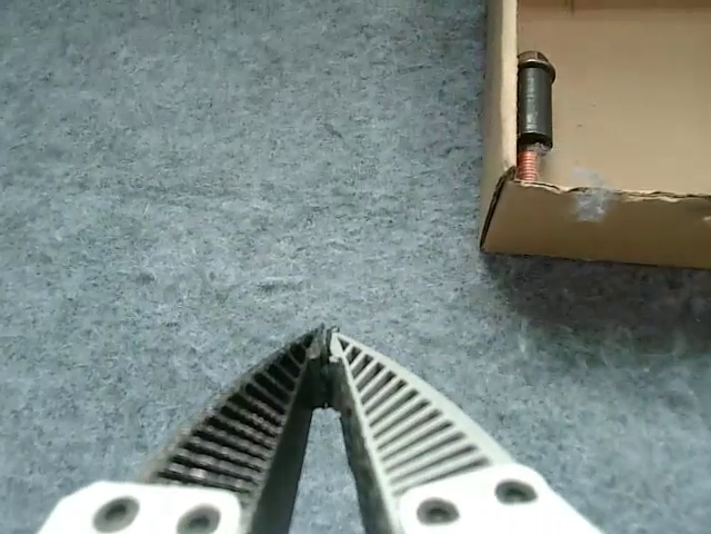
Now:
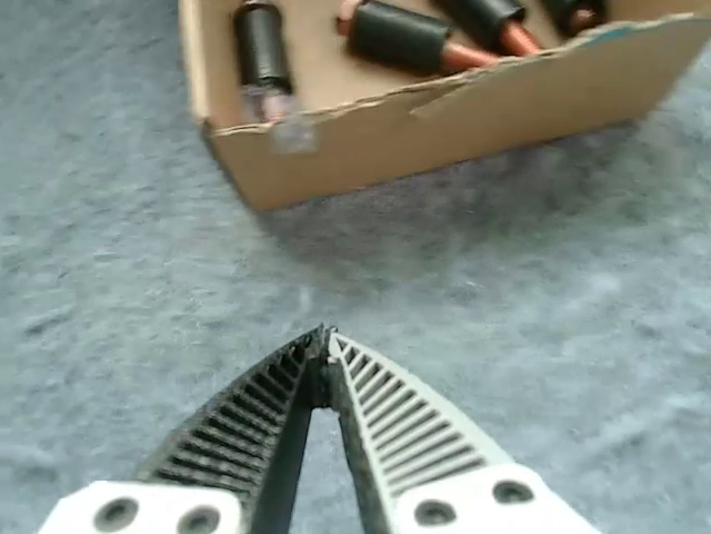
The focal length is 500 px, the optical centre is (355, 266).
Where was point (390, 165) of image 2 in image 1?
[635, 252]
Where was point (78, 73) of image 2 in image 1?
[349, 77]
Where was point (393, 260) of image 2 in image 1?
[608, 340]
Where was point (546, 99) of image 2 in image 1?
out of view
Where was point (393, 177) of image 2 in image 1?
[626, 262]
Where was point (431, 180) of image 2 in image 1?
[662, 277]
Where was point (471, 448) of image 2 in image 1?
on the gripper
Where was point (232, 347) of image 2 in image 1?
[437, 366]
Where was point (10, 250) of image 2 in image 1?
[259, 213]
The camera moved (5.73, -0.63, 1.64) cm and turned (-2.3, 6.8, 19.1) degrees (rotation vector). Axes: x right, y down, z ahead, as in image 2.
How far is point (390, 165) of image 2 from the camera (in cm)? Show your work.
Same point in image 1: (635, 252)
Lens distortion: small
Without the rotation = (635, 252) rotated by (2.3, -6.8, -19.1) degrees = (542, 157)
Parallax in x = 542 - 390 = 152 px
Pixels from centre = 542 - 355 = 187 px
Depth = (focal length * move right - pixels from centre * move ahead) / parallax = (500 * 5.73 - 187 * 1.64) / 152 = (2865 - 306.68) / 152 = 2558.32 / 152 = 16.8 cm
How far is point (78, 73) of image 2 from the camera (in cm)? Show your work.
Same point in image 1: (349, 77)
Lens distortion: small
Without the rotation = (349, 77) rotated by (2.3, -6.8, -19.1) degrees = (223, 74)
Parallax in x = 223 - 78 = 145 px
Pixels from centre = 223 - 355 = -132 px
Depth = (focal length * move right - pixels from centre * move ahead) / parallax = (500 * 5.73 - (-132) * 1.64) / 145 = (2865 - (-216.48)) / 145 = 3081.48 / 145 = 21.3 cm
